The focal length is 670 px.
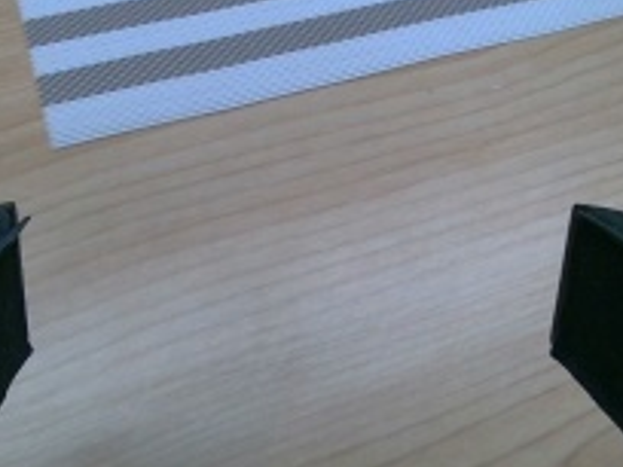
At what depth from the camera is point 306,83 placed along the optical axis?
18.5 cm

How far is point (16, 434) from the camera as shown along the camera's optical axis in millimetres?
130

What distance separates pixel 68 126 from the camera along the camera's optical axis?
0.17 meters

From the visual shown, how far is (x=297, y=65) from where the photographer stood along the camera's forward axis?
0.19 m

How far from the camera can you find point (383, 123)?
182mm

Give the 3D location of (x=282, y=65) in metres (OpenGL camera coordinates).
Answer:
(-0.009, 0.048, -0.187)

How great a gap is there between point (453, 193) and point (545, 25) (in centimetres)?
7.3

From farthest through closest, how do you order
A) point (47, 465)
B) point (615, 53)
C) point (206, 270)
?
1. point (615, 53)
2. point (206, 270)
3. point (47, 465)

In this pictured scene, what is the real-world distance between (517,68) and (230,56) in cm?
8.4

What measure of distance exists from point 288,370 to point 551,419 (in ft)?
0.19

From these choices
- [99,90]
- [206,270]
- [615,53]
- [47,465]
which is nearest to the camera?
[47,465]

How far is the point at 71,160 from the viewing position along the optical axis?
163 mm

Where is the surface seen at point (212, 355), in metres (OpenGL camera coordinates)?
(-0.022, -0.027, -0.144)

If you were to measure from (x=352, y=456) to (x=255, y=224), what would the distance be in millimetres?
57

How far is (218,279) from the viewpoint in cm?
15.3

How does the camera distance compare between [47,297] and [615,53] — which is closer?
[47,297]

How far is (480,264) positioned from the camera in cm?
16.6

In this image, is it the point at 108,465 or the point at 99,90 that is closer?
the point at 108,465

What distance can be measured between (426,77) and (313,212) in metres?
0.06

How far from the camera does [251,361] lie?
0.477 feet

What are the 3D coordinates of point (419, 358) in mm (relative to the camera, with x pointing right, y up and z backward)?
(23, -28, -152)

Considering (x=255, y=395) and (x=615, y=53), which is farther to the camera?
(x=615, y=53)

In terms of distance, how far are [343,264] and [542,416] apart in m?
0.05
